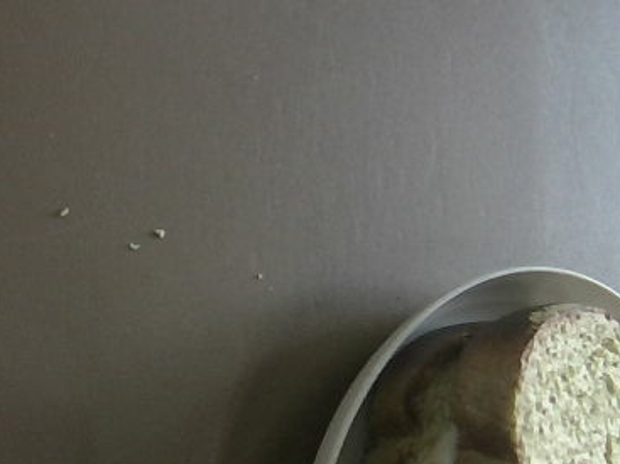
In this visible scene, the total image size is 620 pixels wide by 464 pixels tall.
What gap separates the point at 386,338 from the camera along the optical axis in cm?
26.2

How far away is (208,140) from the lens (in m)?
0.231

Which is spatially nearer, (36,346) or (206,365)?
(36,346)

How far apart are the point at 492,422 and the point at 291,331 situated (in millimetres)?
65

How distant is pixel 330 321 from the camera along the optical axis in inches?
9.79

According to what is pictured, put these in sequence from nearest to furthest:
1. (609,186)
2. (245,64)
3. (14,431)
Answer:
(14,431) → (245,64) → (609,186)

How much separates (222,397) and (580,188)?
0.184 metres

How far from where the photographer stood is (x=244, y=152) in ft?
0.779

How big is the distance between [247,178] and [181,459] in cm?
8.5

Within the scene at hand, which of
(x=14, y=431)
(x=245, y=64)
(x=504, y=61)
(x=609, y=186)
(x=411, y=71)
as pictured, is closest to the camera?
(x=14, y=431)

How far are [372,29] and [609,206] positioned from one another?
0.136 meters

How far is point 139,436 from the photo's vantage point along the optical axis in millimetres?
207

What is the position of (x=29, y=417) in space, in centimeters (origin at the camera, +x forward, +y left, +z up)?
(19.0, 7.0, -4.7)

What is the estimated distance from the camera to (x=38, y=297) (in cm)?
19.5

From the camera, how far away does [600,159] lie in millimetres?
341

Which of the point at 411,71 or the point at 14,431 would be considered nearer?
the point at 14,431

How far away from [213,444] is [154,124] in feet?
0.304

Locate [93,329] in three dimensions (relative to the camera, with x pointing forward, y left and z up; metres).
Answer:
(0.203, 0.057, -0.026)

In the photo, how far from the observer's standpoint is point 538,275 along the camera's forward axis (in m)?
0.271

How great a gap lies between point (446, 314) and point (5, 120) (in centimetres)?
14.7

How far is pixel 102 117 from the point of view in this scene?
0.212 meters

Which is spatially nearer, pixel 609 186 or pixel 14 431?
pixel 14 431

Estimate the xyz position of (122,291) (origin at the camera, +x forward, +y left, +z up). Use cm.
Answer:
(20.9, 5.1, -1.6)
